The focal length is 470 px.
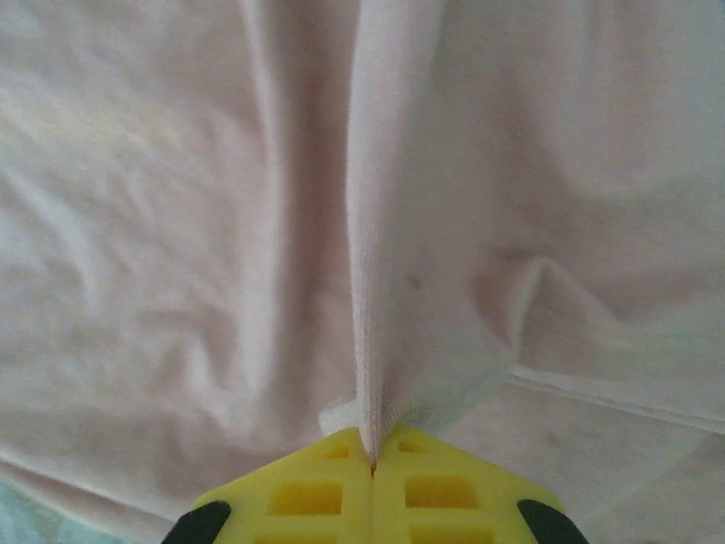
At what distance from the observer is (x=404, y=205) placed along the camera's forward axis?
14.7 cm

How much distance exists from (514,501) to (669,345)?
0.131 metres

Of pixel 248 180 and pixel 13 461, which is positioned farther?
pixel 13 461

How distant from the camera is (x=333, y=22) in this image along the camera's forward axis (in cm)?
14.9

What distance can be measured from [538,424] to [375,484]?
0.119 m

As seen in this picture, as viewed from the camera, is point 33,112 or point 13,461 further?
point 13,461

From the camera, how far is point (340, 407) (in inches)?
6.66

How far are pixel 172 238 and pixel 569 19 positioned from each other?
0.490ft

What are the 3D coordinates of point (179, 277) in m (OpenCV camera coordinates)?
(-0.065, 0.002, 0.166)

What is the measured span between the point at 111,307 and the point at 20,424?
6.2 centimetres

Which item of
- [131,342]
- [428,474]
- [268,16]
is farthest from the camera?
[131,342]

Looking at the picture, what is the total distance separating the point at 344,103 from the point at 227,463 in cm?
13.8

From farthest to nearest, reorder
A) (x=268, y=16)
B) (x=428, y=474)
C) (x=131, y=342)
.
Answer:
(x=131, y=342)
(x=268, y=16)
(x=428, y=474)

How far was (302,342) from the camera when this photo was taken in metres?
0.167

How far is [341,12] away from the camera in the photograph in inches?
5.84

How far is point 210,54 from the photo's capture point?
0.502 ft

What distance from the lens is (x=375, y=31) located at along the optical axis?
0.473 ft

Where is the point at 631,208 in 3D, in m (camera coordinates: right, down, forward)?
(0.090, -0.021, 0.153)

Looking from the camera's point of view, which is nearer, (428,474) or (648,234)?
(428,474)

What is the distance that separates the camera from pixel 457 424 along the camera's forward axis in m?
0.165

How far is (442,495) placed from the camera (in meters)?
0.072

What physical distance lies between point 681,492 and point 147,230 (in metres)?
0.215

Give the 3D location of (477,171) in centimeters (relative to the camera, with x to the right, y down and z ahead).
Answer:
(3.7, -3.2, 14.9)
